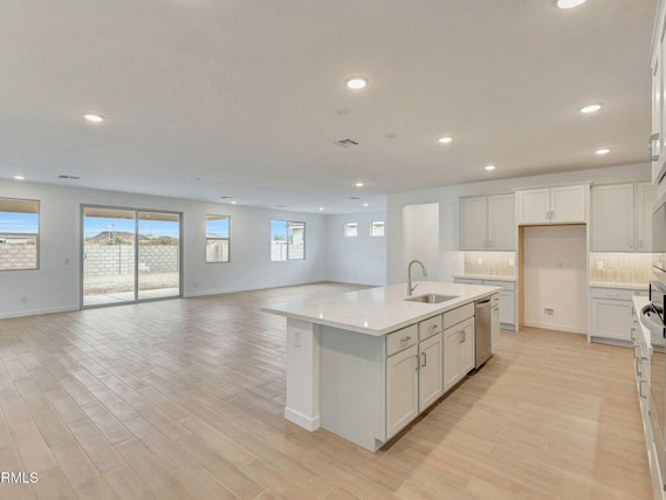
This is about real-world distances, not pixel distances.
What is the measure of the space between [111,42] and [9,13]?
451mm

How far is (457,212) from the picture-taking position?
6.67 m

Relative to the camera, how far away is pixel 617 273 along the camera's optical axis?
5215 millimetres

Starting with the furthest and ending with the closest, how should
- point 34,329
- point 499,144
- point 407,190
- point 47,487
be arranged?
point 407,190 > point 34,329 > point 499,144 > point 47,487

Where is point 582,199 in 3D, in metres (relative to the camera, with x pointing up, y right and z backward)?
(0.73, 3.64, -5.17)

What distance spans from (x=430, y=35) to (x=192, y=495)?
293 centimetres

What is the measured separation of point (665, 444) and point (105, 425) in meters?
3.36

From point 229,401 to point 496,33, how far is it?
3.39 metres

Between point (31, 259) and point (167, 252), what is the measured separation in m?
2.75

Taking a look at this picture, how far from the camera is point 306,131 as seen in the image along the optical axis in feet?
12.0

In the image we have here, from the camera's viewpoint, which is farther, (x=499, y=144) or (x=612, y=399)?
(x=499, y=144)

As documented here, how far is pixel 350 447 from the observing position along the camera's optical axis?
2.44 metres

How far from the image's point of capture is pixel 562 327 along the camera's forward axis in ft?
19.0

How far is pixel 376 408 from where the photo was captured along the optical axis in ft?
7.74

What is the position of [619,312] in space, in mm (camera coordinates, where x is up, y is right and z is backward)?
(-856, 3946, -4876)

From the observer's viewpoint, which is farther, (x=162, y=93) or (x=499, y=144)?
(x=499, y=144)

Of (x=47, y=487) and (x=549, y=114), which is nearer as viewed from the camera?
(x=47, y=487)

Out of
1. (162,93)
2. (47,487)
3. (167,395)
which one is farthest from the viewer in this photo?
(167,395)

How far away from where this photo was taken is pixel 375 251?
11.9 m

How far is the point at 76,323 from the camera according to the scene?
6156mm

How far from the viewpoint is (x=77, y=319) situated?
6.54 metres

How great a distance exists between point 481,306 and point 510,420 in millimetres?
1279

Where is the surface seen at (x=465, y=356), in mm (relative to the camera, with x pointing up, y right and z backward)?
(-1066, 1320, -3520)
